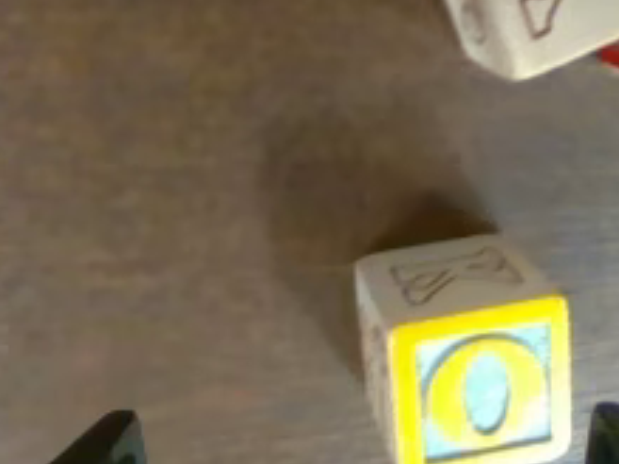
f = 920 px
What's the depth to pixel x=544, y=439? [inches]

6.2 in

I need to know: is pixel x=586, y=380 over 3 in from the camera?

yes

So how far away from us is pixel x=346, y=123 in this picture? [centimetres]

16.7 cm

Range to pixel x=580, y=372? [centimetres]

19.0 cm

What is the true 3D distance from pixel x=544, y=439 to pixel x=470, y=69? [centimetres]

6.6 cm

